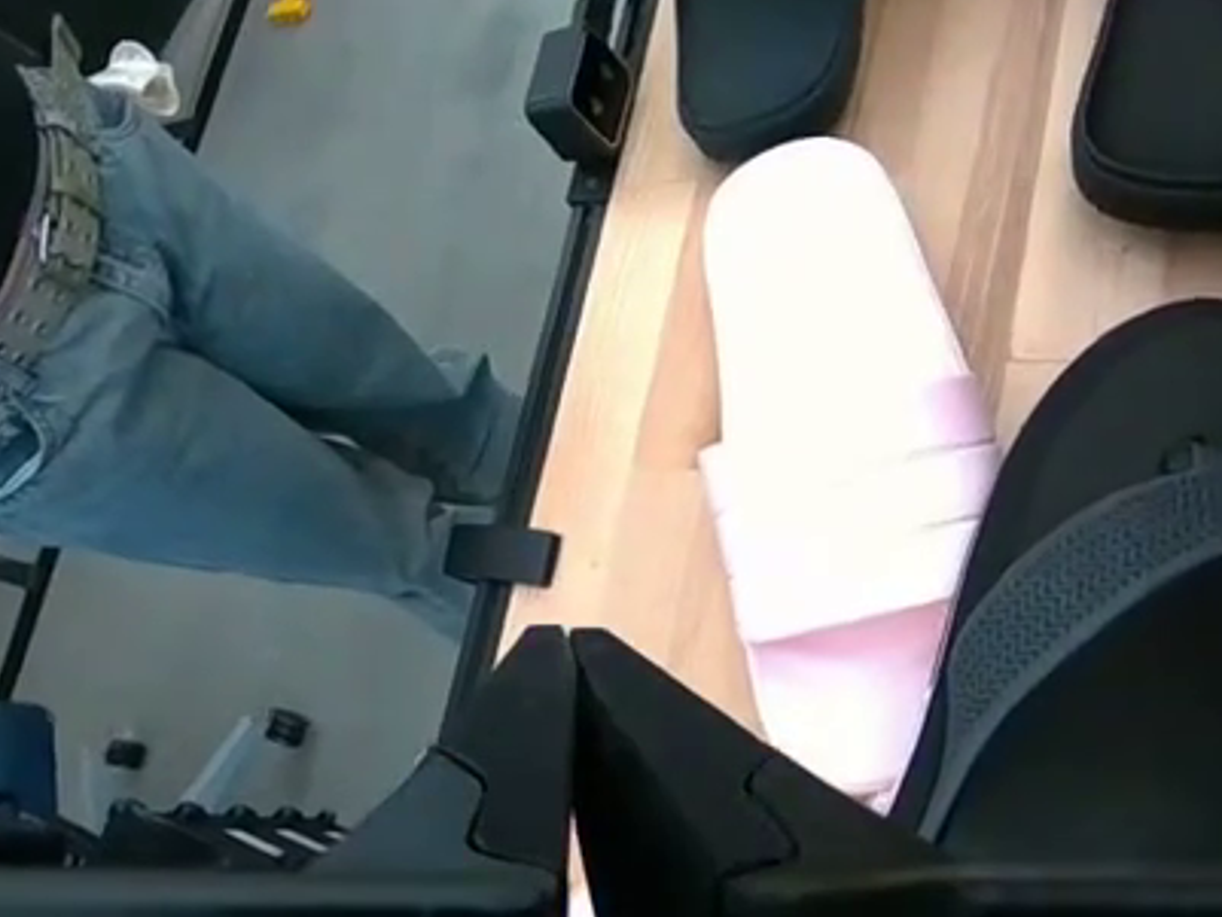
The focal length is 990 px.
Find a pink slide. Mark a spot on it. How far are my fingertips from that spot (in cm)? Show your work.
Where the fingertips would meet: pixel (563, 664), depth ≈ 10.9 cm
Pink slide: pixel (827, 428), depth ≈ 33.5 cm
Ahead = object depth - fingertip depth = 33.5 - 10.9 = 22.6 cm
Right of the fingertips ≈ 11.2 cm
Down from the fingertips ≈ -4.2 cm
Distance = √(ahead² + right² + down²) = √(22.6² + 11.2² + (-4.2)²) = 25.6 cm
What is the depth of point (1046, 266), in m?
0.359
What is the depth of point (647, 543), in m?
0.420
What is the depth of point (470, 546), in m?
0.463
